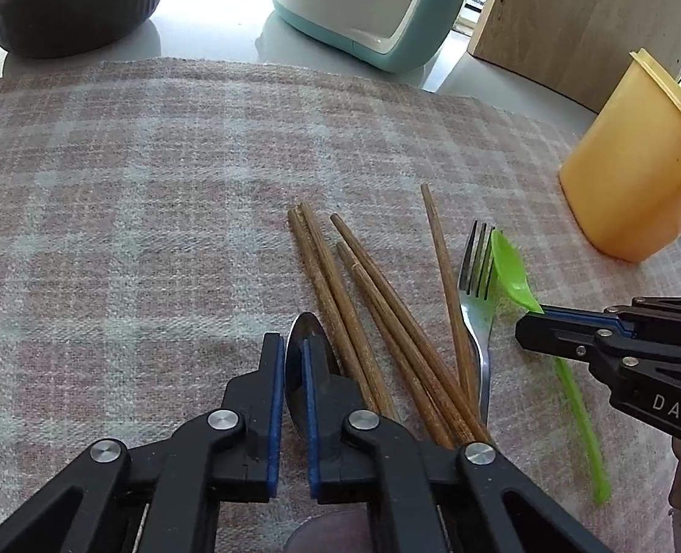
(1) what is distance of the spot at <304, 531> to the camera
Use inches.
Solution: Roughly 4.3 in.
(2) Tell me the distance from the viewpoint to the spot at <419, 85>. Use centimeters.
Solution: 28.6 cm or so.
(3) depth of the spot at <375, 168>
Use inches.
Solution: The spot at <375, 168> sits about 8.2 in away.
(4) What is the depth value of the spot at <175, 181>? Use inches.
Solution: 6.3 in, roughly.
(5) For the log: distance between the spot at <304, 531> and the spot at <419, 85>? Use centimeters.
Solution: They're about 31.5 cm apart.
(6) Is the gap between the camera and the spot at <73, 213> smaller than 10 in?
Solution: Yes
